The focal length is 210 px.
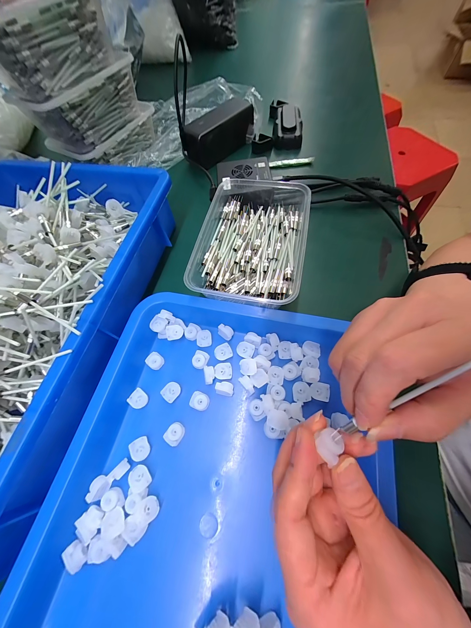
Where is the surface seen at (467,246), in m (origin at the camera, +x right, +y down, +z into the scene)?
(0.240, -0.070, 0.222)

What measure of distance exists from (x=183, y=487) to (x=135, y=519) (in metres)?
0.042

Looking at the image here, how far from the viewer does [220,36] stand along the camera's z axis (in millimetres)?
613

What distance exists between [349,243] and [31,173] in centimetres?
47.2

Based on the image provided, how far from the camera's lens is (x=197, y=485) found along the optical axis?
193 mm

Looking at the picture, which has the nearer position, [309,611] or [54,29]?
[309,611]

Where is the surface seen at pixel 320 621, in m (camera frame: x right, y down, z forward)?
(0.038, 0.138, 0.096)

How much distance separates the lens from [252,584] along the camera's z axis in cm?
17.0

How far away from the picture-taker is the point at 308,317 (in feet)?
0.728

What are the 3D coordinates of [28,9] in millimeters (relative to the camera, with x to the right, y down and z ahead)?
(-225, -330, 232)

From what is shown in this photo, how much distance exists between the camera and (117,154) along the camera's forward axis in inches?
14.21

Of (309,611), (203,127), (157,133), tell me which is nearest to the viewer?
(309,611)

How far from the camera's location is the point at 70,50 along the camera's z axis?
27.1 centimetres

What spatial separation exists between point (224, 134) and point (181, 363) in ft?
1.321

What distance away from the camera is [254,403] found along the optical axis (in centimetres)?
21.2

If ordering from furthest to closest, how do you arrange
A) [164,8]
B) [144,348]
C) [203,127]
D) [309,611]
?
[164,8] > [203,127] > [144,348] > [309,611]

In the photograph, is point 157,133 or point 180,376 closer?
point 180,376

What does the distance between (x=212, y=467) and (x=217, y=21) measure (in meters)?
1.042

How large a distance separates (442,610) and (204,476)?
158 millimetres

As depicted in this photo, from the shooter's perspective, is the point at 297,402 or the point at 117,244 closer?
the point at 297,402

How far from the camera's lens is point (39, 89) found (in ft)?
0.897

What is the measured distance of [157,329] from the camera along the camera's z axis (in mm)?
246

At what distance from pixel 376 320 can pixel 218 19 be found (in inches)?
37.73
